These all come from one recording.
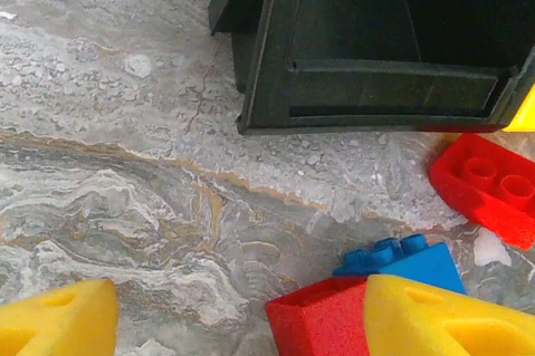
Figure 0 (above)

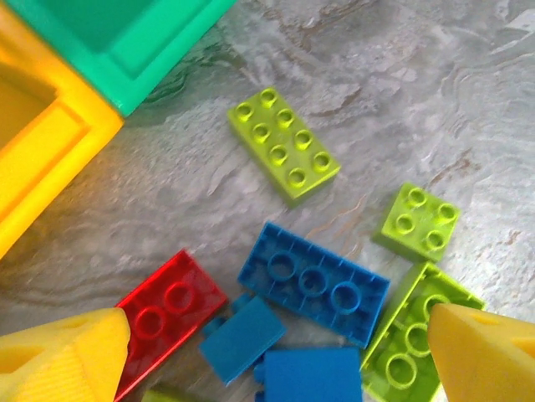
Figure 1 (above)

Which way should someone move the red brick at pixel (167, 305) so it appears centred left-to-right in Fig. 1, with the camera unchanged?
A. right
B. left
A.
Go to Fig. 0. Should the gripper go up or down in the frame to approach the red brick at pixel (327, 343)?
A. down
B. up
A.
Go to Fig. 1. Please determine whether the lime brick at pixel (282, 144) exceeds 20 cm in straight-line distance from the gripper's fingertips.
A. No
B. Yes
A.
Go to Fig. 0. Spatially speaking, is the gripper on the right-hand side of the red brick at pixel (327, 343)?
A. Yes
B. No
B.
